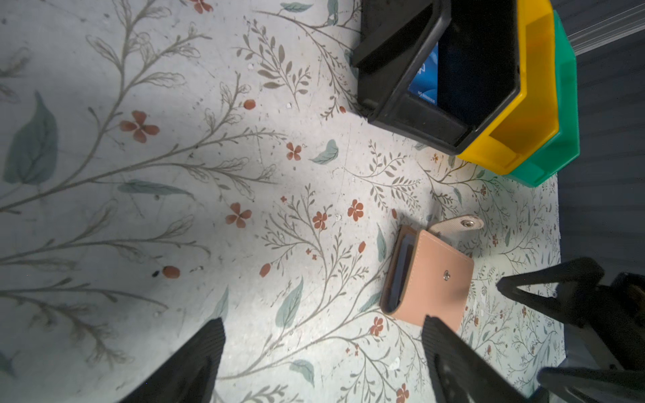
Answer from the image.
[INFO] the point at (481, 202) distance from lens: 12.3 inches
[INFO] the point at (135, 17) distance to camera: 4.3 inches
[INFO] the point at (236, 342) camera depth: 5.1 inches
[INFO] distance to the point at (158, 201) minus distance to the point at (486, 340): -7.5 inches
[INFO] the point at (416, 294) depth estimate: 7.5 inches
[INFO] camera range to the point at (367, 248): 7.4 inches
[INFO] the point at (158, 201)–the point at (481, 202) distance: 14.2 inches
